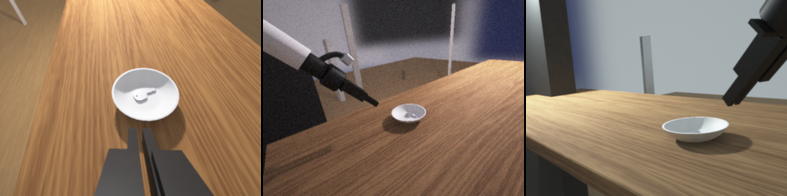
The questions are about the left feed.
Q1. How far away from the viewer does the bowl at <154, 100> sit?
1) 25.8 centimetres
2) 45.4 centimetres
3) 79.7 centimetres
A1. 1

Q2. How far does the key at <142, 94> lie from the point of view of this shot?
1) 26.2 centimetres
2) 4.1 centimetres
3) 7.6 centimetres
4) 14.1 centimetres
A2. 1

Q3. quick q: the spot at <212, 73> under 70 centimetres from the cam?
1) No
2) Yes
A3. 2

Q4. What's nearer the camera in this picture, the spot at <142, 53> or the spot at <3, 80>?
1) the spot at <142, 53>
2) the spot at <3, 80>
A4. 1

